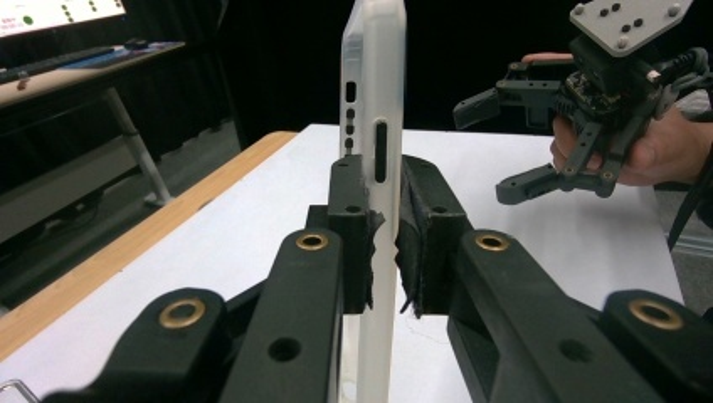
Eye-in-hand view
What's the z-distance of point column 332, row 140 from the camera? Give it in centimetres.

60.6 cm

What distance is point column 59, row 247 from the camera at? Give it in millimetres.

1640 mm

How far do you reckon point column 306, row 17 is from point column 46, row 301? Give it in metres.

1.010 m

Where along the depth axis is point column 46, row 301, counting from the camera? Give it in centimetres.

40.5 cm

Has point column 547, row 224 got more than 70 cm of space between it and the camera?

no

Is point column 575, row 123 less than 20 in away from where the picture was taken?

yes

